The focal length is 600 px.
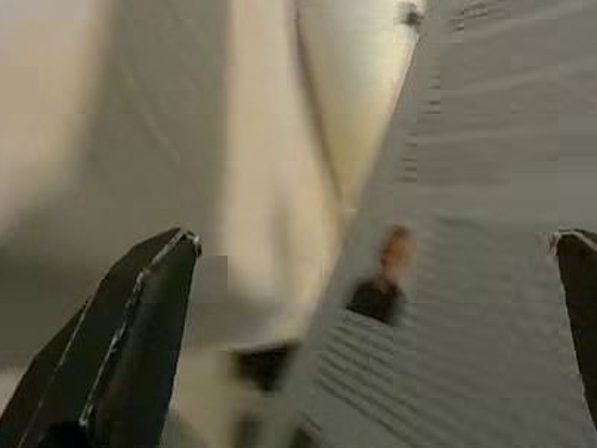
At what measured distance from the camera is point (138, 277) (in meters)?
0.091

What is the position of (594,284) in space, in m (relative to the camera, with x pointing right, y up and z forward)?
(0.048, -0.010, 0.096)

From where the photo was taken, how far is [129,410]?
0.264ft

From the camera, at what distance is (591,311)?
97 mm

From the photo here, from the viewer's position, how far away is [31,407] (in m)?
0.073

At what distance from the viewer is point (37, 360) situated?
0.079 meters

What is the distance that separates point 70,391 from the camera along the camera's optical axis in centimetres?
7.4

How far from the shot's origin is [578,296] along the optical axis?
4.02 inches

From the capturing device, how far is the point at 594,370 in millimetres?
95

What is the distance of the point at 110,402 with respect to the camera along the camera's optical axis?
2.95 inches
